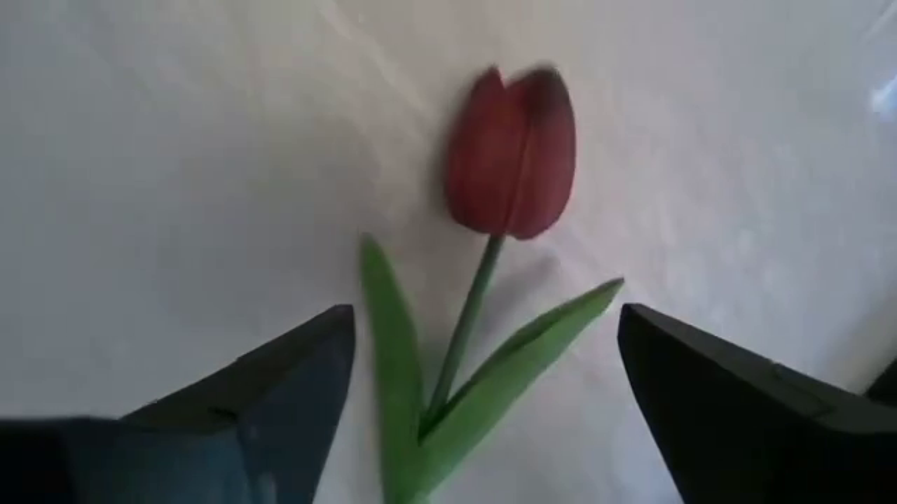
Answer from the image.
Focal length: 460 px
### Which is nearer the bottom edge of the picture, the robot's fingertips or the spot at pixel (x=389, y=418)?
the spot at pixel (x=389, y=418)

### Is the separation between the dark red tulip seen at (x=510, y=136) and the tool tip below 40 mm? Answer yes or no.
no

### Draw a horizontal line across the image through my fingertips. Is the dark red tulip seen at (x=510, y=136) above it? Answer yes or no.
yes

